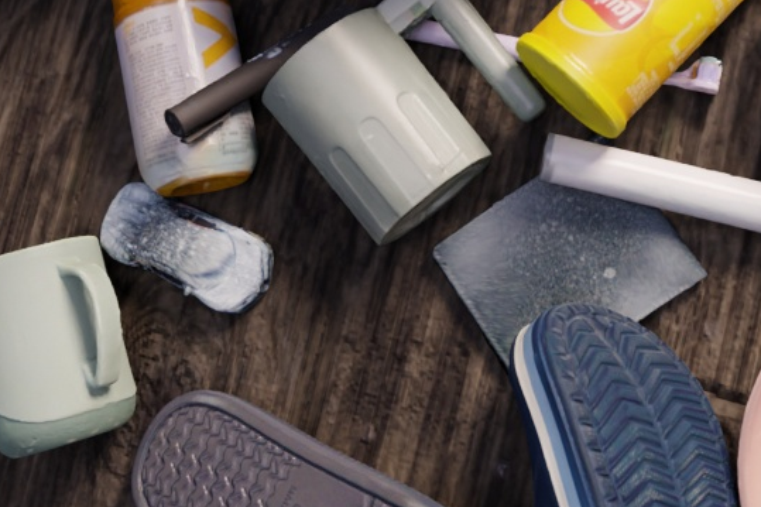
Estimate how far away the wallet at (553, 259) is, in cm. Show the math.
Opposite edges: (483, 336), (665, 217)
True size: about 11.8 cm
Size in the image = sqrt((665 - 483)^2 + (336 - 217)^2) = 217 px
Focal length: about 1300 px
Distance from the camera = focal length * true size / size in the image = 1300 * 11.8 / 217 = 70.7 cm
